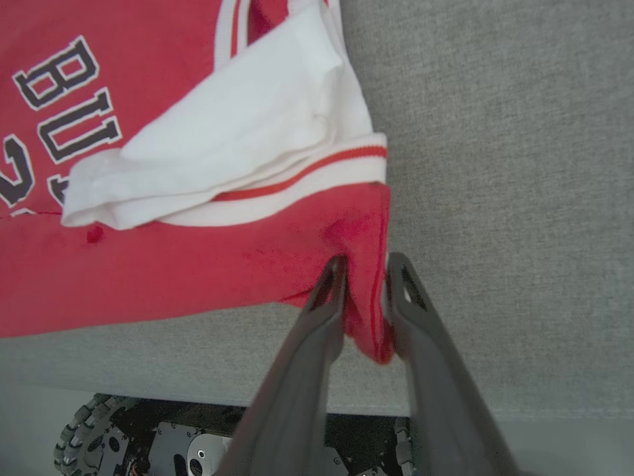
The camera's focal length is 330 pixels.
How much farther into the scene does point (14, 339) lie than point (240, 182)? 12.9 cm
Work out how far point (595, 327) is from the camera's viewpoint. 10.7 cm
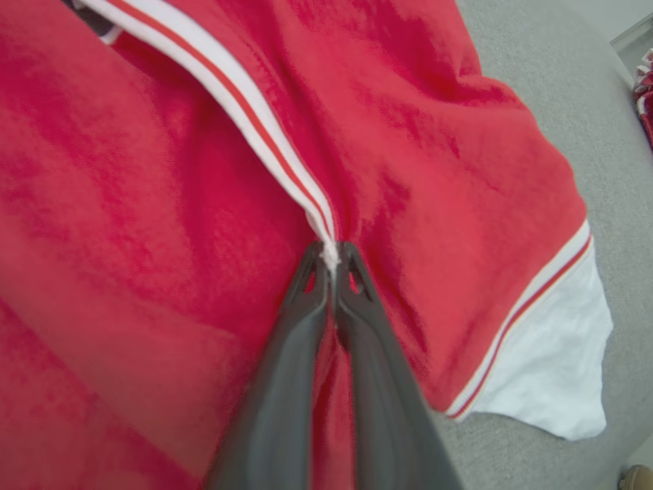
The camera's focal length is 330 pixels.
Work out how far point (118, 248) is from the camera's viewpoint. 9.1 cm
